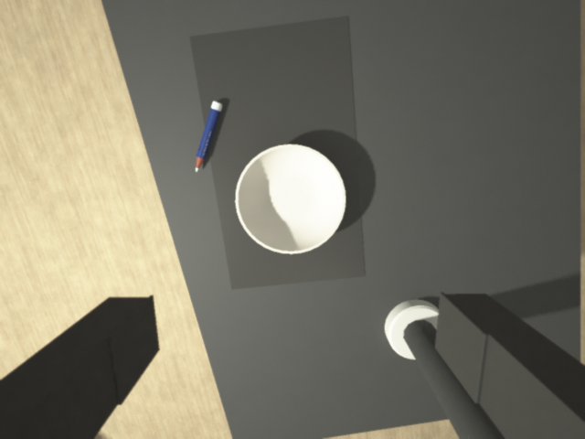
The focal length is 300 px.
Find the distance between the surface at 224,128 and the camera. Use inches. 16.2 in
From the camera, how far is the surface at 419,217? Use inches. 17.1 in
For my depth test, please say which of the surface at 441,208 and the surface at 39,301 is the farther object. the surface at 39,301
which is deeper the marker at 207,133 or the surface at 119,180 the surface at 119,180
Of the two, the bowl at 290,198 and the surface at 149,263, which is closest to the camera? the bowl at 290,198
Could you estimate how far the surface at 356,229 is from the camera? Use inches. 17.3 in
